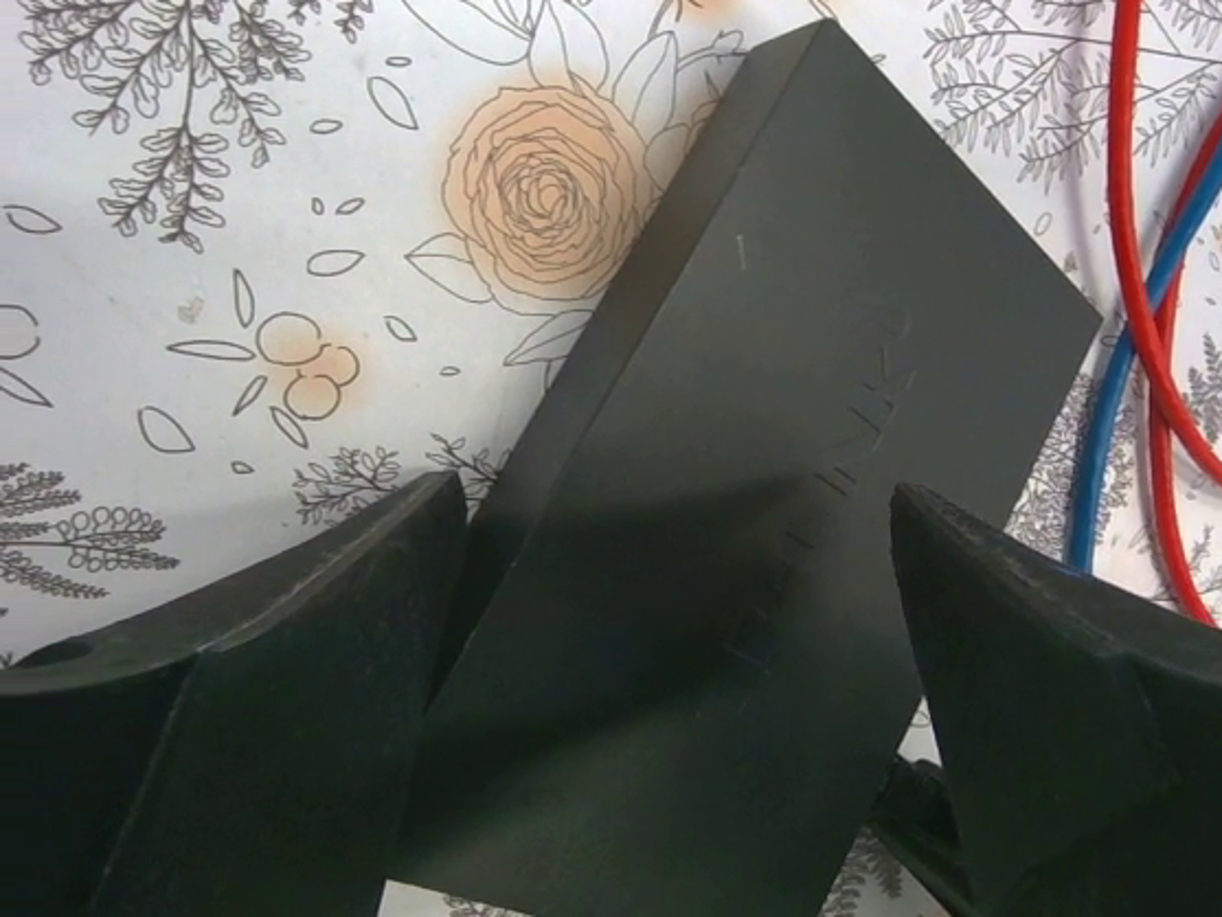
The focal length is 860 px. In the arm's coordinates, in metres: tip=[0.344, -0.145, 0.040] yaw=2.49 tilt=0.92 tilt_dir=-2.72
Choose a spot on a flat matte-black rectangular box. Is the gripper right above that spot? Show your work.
Flat matte-black rectangular box: pixel (747, 523)
Where the gripper would land: (677, 502)
Offset right in the image ≈ 0.012 m
Offset up in the image ≈ -0.004 m
Image right, in the arm's axes = (cos(yaw), sin(yaw)) = (cos(2.49), sin(2.49)) = (-0.795, 0.606)
Image up, in the arm's axes = (-sin(yaw), cos(yaw)) = (-0.606, -0.795)
Move = offset right × image right + offset up × image up = 0.012 × (-0.795, 0.606) + (-0.004) × (-0.606, -0.795) = (-0.007, 0.010) m
New position = tip + move = (0.344, -0.145) + (-0.007, 0.010) = (0.337, -0.135) m
Distance to move = √((-0.007)² + 0.010²) = 0.012 m
Lined up (within 0.02 m)? 0.012 < 0.02, so yes
